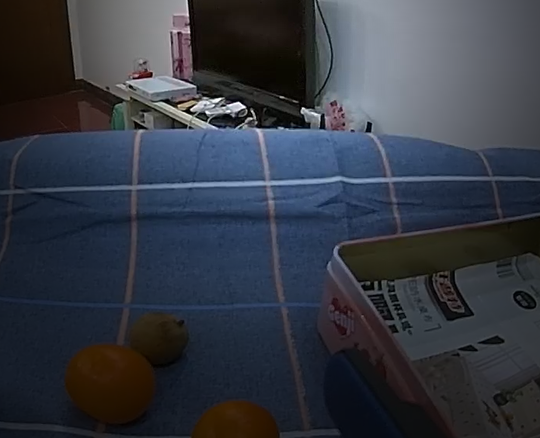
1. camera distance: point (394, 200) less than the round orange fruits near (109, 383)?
no
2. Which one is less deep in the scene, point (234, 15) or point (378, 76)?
Point (378, 76), I think.
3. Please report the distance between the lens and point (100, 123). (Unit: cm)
It's roughly 323.2 cm from the lens.
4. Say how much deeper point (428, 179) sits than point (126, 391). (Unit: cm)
Point (428, 179) sits 15.5 cm further back.
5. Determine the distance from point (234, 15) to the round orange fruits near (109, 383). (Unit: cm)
approx 178.8 cm
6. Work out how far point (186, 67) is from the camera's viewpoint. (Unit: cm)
The depth is 222.8 cm.
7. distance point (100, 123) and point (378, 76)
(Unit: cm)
I get 236.3 cm.
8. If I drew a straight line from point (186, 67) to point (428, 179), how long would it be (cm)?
Close to 208.6 cm.
